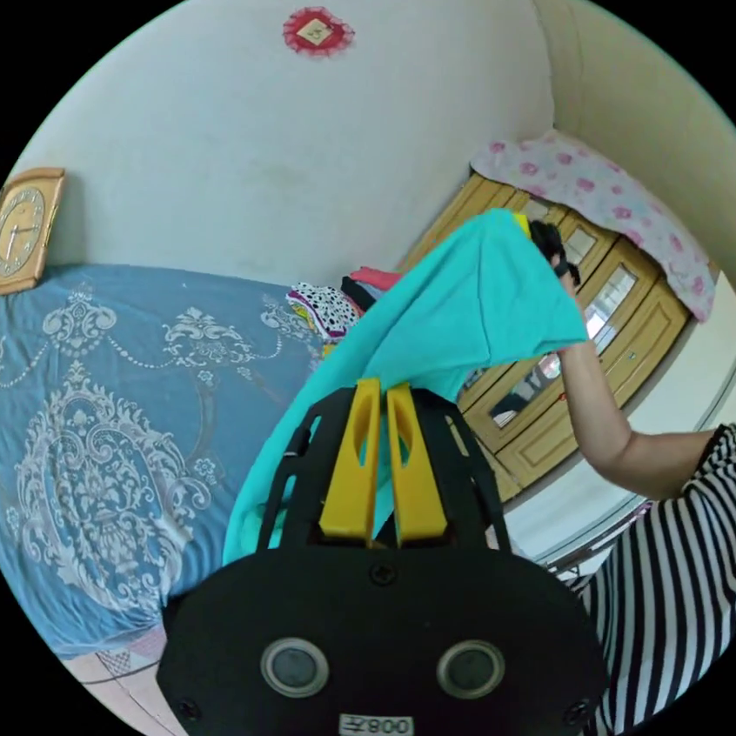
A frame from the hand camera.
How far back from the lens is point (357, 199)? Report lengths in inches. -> From the lens, point (357, 199) is about 59.0 inches away.
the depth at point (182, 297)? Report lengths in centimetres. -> The z-distance from the camera to point (182, 297) is 91.5 centimetres.
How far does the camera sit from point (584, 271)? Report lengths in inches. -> Seen from the camera, point (584, 271) lies at a depth of 57.7 inches.
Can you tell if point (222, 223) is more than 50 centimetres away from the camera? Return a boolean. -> True
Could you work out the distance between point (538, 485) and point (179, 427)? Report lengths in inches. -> Point (538, 485) and point (179, 427) are 97.3 inches apart.
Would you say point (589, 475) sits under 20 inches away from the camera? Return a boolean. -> False
